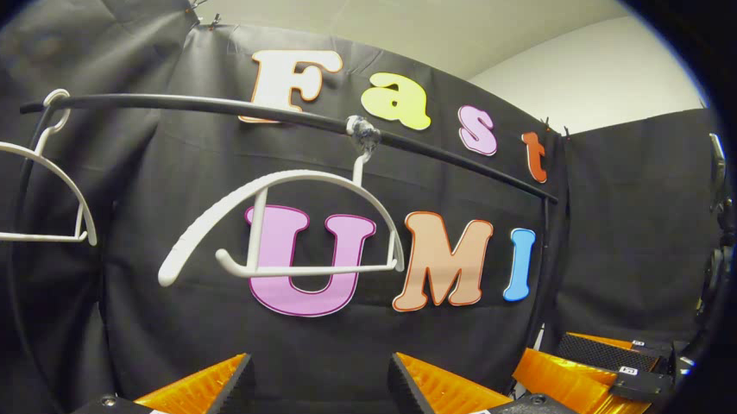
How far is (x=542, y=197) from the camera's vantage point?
0.464 metres

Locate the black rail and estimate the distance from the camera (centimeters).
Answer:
[185, 100], 20.1 centimeters

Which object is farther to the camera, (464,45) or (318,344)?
(464,45)

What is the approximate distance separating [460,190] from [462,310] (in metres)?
0.385

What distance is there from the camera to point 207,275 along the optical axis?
0.489 m

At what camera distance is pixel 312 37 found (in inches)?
29.90

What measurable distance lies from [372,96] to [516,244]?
67.5 centimetres

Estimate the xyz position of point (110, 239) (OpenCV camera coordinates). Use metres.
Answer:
(-0.538, 0.063, 0.389)

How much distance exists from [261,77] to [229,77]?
0.092 metres

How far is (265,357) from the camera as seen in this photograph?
50.3 centimetres

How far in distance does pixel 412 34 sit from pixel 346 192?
5.444ft

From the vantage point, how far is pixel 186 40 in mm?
574

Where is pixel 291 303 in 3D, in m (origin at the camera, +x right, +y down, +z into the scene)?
(-0.165, 0.239, 0.550)

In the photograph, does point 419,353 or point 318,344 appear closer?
point 318,344

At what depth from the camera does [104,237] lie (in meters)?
0.374

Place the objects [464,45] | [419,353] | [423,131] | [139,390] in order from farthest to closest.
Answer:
[464,45], [423,131], [419,353], [139,390]

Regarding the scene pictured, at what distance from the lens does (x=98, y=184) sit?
1.110 feet

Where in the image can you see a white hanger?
[306, 270]

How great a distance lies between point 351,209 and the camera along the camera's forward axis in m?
0.641
